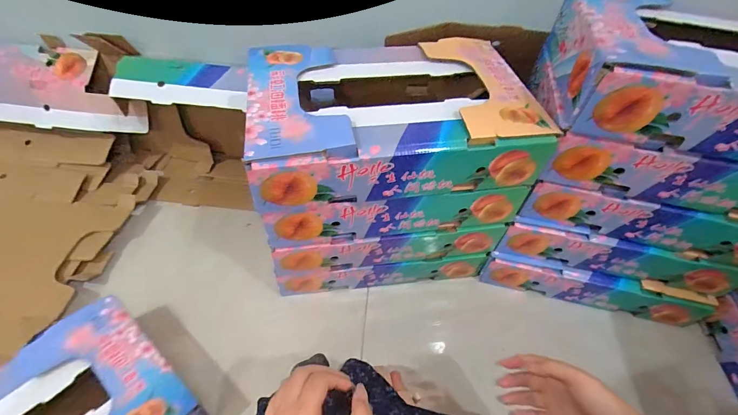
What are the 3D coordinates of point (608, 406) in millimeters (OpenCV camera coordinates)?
(245, 204, 374)

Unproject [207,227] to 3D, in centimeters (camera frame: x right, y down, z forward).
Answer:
(-34.3, 4.3, 77.6)

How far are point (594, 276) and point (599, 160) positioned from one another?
284 millimetres

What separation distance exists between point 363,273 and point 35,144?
0.828m

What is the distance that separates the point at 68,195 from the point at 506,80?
902 mm

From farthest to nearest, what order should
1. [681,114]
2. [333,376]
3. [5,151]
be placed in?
[5,151], [681,114], [333,376]

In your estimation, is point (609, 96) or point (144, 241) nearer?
point (609, 96)

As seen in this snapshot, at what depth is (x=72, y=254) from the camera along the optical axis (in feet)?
2.267

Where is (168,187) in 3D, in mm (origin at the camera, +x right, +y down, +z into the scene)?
(-477, -47, 871)

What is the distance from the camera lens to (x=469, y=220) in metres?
0.601

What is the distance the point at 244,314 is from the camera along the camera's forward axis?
2.230ft

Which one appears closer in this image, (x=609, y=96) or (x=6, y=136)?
(x=609, y=96)

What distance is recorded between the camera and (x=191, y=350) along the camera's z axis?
627 mm

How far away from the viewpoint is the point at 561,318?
725 mm

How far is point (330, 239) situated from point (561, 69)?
42.3 centimetres

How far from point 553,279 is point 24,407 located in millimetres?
835

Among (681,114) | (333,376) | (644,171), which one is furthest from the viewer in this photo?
(644,171)

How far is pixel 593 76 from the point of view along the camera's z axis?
1.392ft

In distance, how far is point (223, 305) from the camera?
2.252 feet

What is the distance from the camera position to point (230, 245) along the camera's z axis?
75.5 centimetres

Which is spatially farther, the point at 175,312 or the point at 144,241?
the point at 144,241

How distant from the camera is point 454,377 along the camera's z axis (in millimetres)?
644

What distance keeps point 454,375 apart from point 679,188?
449 millimetres
